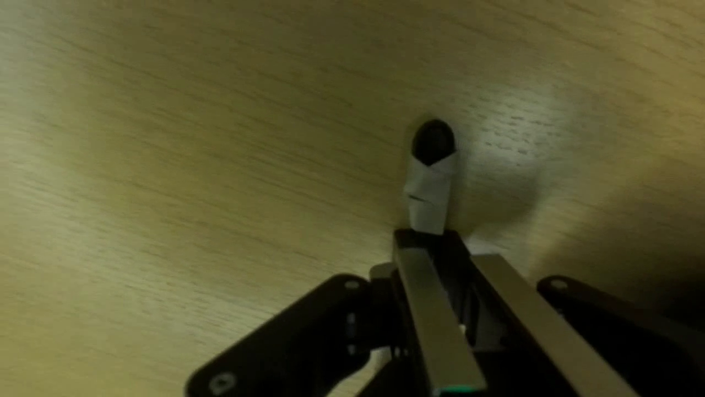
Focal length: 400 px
Which one is more in the foreground, the spot at pixel [85, 350] or the black spoon seen at [431, 191]?
[1] the black spoon seen at [431, 191]
[2] the spot at pixel [85, 350]
Answer: 1
What's the front-to-back distance from the spot at pixel [628, 180] to the spot at pixel [163, 371], relative to the camera?
[1] 0.07 m
[2] 0.05 m
Answer: 2
Guess how far the spot at pixel [635, 238] is from the lens.
[1] 0.29 m
[2] 0.17 m
[3] 0.10 m
[4] 0.51 m
Answer: 2
Give the depth of the spot at pixel [347, 116] relative to the camera.
[1] 0.16 m
[2] 0.08 m
Answer: 1
Is the spot at pixel [613, 88] nearer the camera than the spot at pixel [177, 334], or is it the reverse?
[1] the spot at pixel [177, 334]
[2] the spot at pixel [613, 88]
Answer: 2
Quick check: how far is the black spoon seen at [431, 191] from the spot at pixel [347, 116]?
[1] 0.08 m
[2] 0.04 m
[3] 0.14 m
[4] 0.02 m
Answer: 2
